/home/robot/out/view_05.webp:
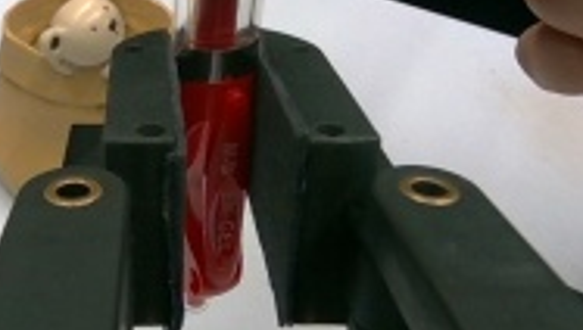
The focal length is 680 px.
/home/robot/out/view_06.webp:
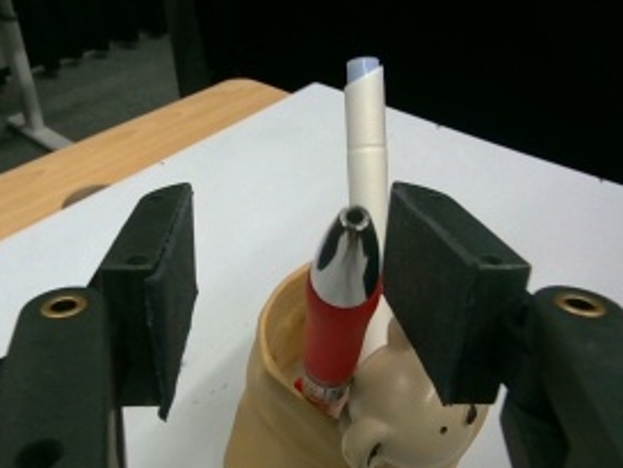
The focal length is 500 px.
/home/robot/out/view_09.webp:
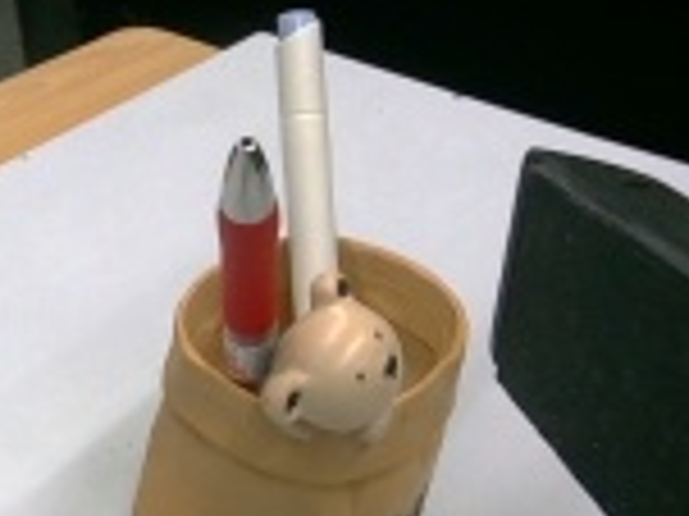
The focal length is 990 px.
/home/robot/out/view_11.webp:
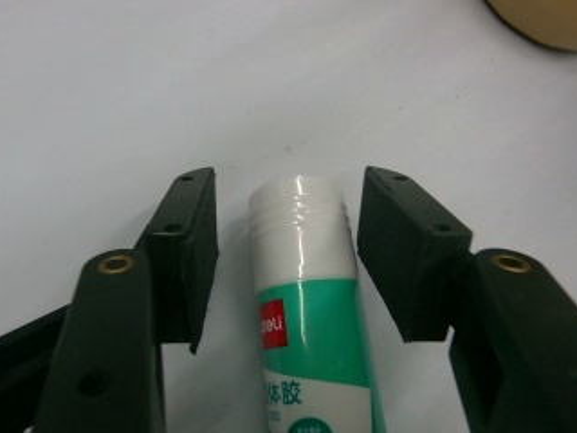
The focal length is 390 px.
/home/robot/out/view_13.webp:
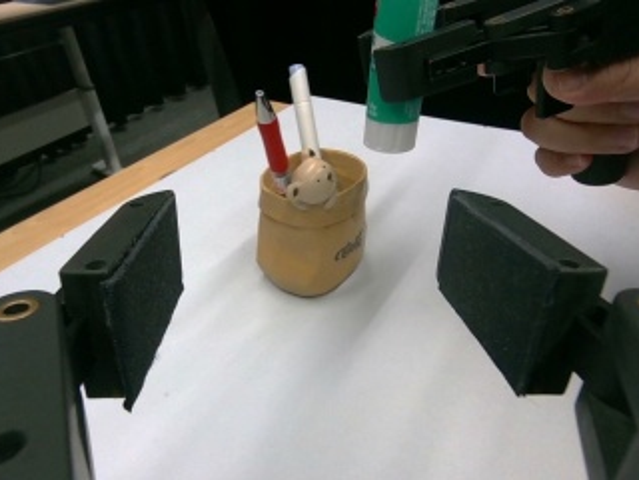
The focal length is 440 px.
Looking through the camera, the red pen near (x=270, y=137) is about 0.232 m away.
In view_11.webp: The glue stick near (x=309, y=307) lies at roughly 0.085 m from the camera.
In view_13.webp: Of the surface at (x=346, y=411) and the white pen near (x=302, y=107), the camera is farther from the white pen near (x=302, y=107).
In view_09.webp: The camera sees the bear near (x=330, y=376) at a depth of 0.206 m.
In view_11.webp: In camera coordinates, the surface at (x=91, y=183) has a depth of 0.117 m.
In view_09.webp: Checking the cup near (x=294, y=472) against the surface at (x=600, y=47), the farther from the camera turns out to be the surface at (x=600, y=47).
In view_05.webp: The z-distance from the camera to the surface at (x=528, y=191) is 0.366 m.
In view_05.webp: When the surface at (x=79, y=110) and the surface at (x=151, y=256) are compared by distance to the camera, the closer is the surface at (x=151, y=256).
